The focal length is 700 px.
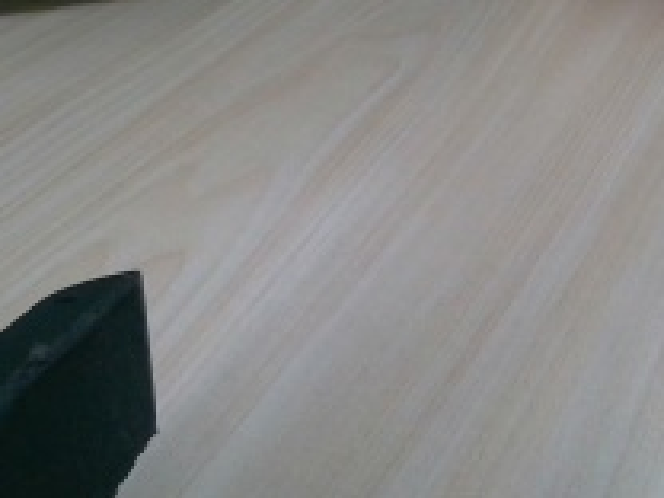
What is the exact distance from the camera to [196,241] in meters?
0.21

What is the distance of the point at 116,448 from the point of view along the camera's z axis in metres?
0.09

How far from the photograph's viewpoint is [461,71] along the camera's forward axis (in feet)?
0.85

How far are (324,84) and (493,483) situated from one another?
15.6cm

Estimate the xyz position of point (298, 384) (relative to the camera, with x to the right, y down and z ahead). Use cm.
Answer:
(-0.8, 3.4, 17.7)

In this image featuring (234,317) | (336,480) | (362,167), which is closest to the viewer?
(336,480)

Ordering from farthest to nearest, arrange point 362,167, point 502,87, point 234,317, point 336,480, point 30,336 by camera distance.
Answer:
1. point 502,87
2. point 362,167
3. point 234,317
4. point 336,480
5. point 30,336

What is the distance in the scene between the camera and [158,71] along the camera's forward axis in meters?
0.26

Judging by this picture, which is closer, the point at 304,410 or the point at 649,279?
the point at 304,410

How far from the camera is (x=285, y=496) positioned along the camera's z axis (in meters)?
0.16

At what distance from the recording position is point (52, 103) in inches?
9.94

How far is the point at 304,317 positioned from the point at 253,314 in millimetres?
14

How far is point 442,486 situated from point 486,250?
0.07 m

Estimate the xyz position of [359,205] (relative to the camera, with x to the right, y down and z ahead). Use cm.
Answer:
(0.9, -1.3, 21.6)

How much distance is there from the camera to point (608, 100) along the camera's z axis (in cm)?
24.6

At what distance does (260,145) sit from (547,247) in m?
0.10

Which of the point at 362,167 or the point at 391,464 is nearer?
the point at 391,464

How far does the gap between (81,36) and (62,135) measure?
2.30 inches

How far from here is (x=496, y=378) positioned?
0.574ft

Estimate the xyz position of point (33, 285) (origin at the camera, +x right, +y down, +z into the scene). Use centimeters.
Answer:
(-8.2, 1.0, 20.0)

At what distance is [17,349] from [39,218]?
15.4 centimetres

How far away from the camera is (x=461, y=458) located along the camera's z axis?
6.36 inches
